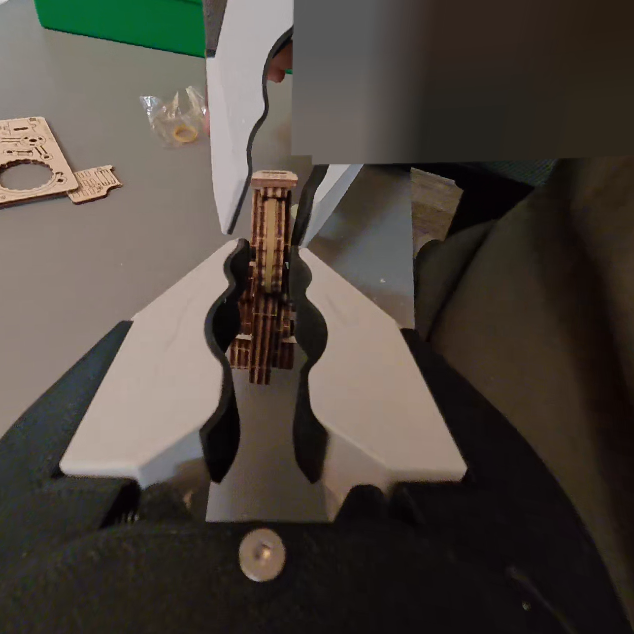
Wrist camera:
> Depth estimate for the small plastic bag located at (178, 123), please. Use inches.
12.0
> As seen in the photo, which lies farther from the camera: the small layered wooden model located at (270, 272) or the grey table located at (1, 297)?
grey table
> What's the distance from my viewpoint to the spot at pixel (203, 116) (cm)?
31.4
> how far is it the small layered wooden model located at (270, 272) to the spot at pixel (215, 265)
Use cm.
2.6
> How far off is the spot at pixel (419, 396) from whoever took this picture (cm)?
8.1
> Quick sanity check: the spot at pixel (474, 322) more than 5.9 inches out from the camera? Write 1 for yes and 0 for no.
1
